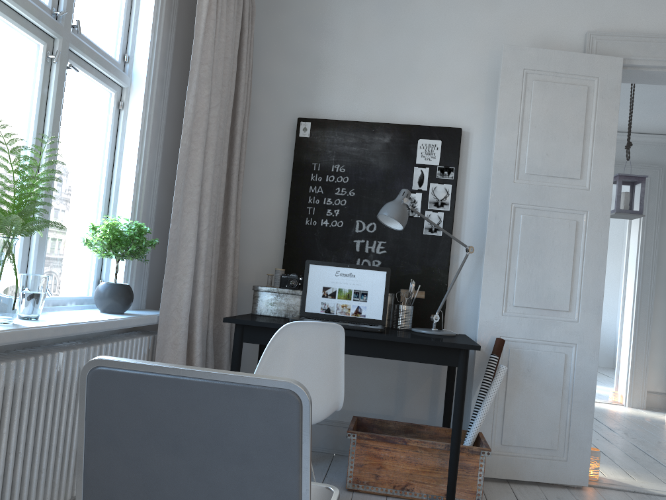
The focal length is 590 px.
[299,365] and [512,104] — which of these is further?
[512,104]

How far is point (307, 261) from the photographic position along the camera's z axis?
10.0ft

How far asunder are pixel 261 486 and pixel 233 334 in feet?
7.62

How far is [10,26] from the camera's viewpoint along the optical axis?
1.96m

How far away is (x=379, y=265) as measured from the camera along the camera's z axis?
10.9ft

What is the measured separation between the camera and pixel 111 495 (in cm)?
108

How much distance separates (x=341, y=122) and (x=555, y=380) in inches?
73.0

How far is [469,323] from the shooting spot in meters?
3.31

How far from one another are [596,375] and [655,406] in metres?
3.52

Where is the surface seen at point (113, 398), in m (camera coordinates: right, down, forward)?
(-0.39, 0.27, 1.04)

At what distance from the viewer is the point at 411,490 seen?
8.86ft

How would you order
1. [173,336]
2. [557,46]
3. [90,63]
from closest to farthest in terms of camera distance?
[90,63]
[173,336]
[557,46]

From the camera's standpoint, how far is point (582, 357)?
3138mm

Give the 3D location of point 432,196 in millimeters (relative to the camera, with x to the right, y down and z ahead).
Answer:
(561, -303, 3322)

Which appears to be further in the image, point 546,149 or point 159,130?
point 546,149

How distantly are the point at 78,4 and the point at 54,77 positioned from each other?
38 centimetres

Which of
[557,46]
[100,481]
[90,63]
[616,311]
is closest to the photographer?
[100,481]

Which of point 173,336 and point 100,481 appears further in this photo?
point 173,336

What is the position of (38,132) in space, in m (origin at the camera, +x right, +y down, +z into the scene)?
(-1.06, -0.42, 2.11)

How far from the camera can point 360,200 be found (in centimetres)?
337

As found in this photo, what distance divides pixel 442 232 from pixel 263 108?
1.30 m

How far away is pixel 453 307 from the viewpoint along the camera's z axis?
332 cm

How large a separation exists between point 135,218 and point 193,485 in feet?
6.02
